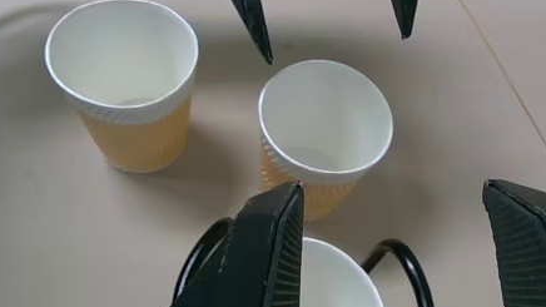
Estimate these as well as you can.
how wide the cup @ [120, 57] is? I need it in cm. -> 7.1 centimeters.
